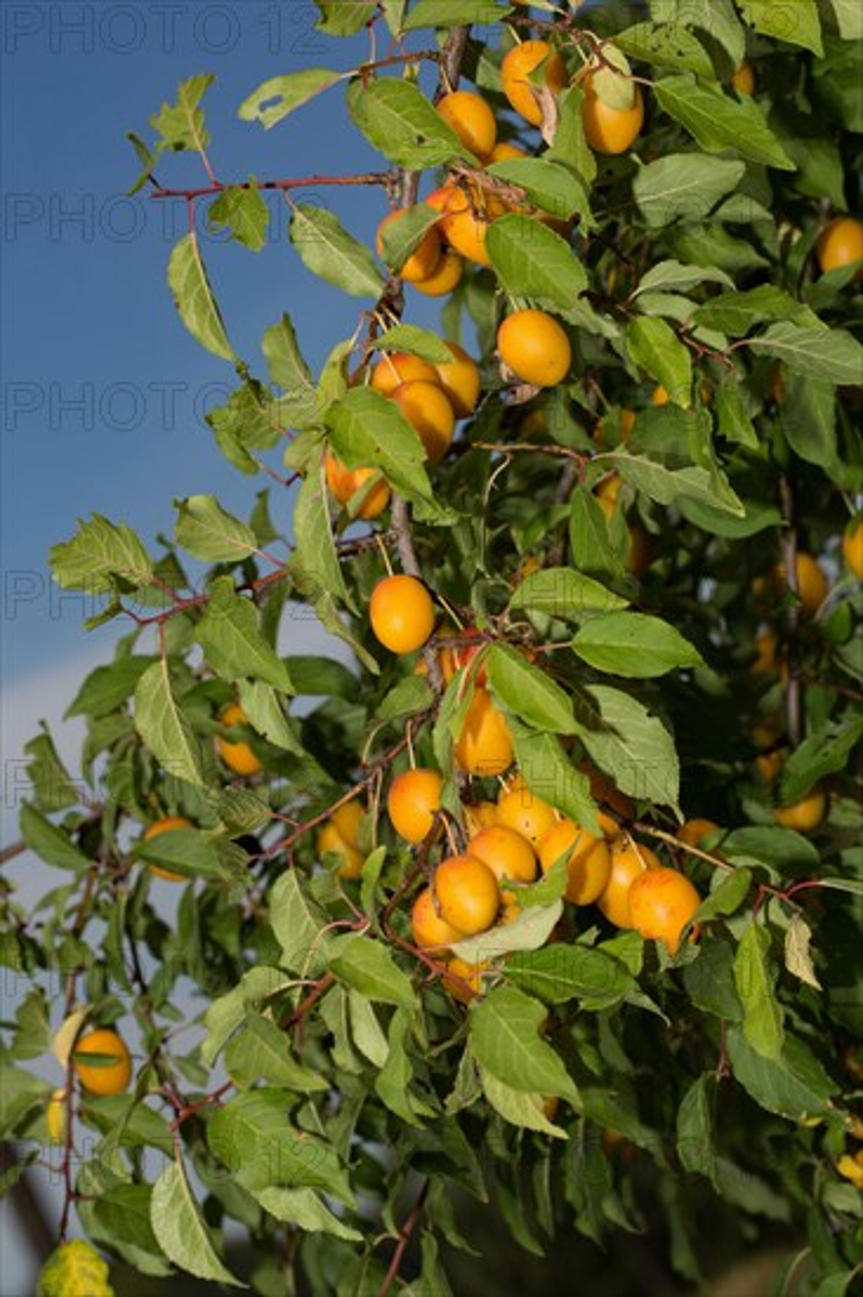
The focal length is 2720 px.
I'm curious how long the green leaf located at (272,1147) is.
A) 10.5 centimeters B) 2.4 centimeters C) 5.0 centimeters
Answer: C)
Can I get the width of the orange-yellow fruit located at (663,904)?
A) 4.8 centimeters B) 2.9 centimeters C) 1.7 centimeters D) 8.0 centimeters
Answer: B)
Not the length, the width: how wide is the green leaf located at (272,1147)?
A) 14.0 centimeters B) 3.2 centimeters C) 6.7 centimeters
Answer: B)
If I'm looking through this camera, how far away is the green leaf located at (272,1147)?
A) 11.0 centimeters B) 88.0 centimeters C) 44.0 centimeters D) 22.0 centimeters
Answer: B)
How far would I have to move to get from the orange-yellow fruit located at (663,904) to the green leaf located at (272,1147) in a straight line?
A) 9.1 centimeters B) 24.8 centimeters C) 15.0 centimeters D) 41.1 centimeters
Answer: C)
